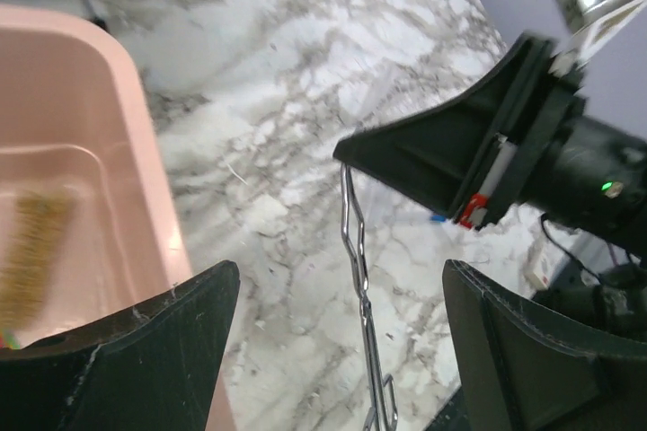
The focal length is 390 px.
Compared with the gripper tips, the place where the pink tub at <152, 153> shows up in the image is higher.
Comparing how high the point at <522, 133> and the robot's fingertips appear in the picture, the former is higher.
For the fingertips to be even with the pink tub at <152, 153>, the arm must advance 5.9 centimeters.
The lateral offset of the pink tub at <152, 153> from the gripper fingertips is 9.0 centimeters left.
